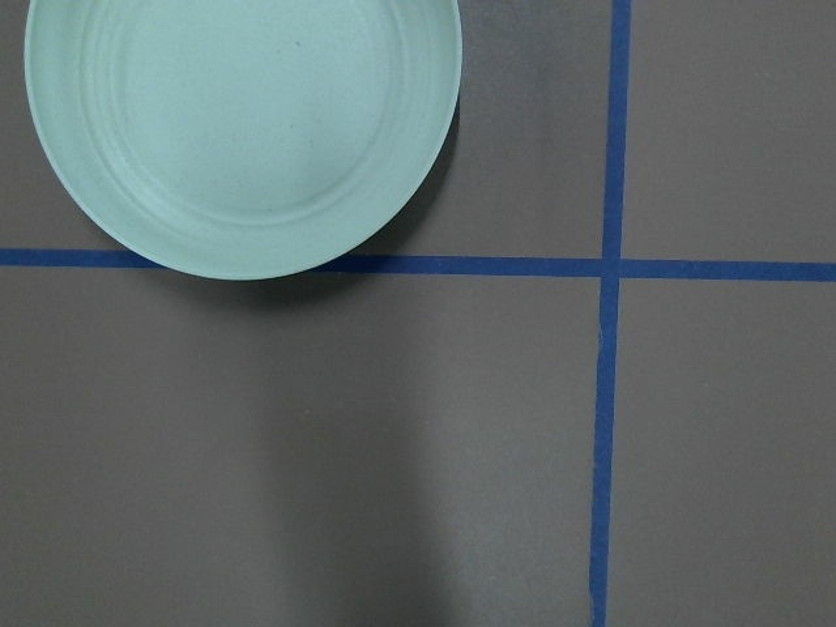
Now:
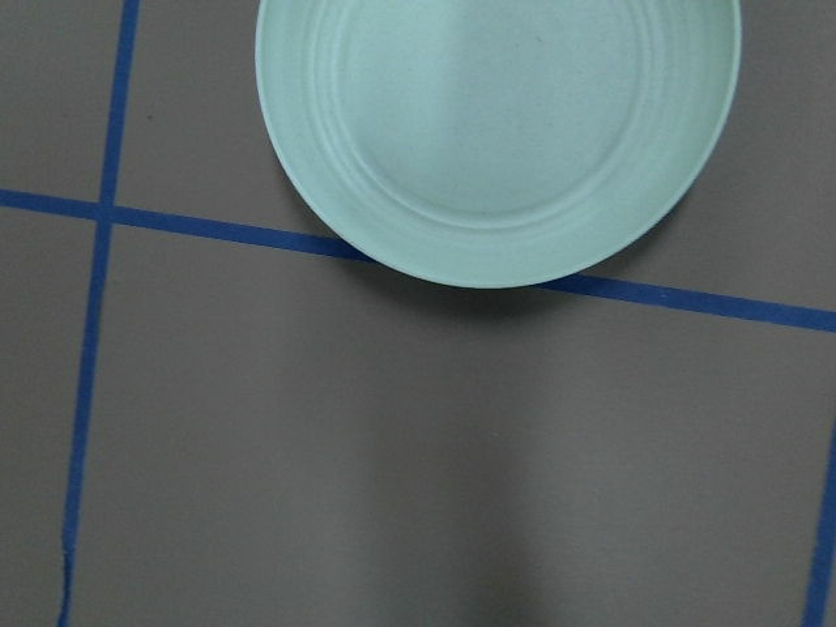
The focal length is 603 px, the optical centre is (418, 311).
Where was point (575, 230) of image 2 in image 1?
[349, 215]
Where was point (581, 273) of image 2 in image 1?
[363, 252]
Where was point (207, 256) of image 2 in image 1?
[18, 282]
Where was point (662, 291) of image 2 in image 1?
[440, 260]
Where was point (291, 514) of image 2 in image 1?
[135, 516]
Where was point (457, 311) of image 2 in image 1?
[262, 303]
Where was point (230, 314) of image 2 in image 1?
[49, 334]
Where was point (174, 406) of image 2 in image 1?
[7, 431]
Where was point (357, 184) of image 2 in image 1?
[147, 196]
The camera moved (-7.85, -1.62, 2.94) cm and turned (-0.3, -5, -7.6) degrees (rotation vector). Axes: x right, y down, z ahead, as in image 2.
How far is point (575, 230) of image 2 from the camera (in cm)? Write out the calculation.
Same point in image 1: (349, 215)
Lens distortion: small
With the camera's turn undone = (349, 215) rotated by (0.3, 5, 7.6) degrees = (415, 208)
Parallax in x = 415 - 575 = -160 px
Pixels from centre = 415 - 418 = -3 px
Depth = (focal length * move right - pixels from centre * move ahead) / parallax = (603 * (-7.85) - (-3) * 2.94) / (-160) = (-4733.55 - (-8.82)) / (-160) = -4724.73 / (-160) = 29.5 cm
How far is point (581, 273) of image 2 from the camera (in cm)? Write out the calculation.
Same point in image 1: (363, 252)
Lens distortion: small
With the camera's turn undone = (363, 252) rotated by (0.3, 5, 7.6) degrees = (424, 246)
Parallax in x = 424 - 581 = -157 px
Pixels from centre = 424 - 418 = 6 px
Depth = (focal length * move right - pixels from centre * move ahead) / parallax = (603 * (-7.85) - 6 * 2.94) / (-157) = (-4733.55 - 17.64) / (-157) = -4751.19 / (-157) = 30.3 cm
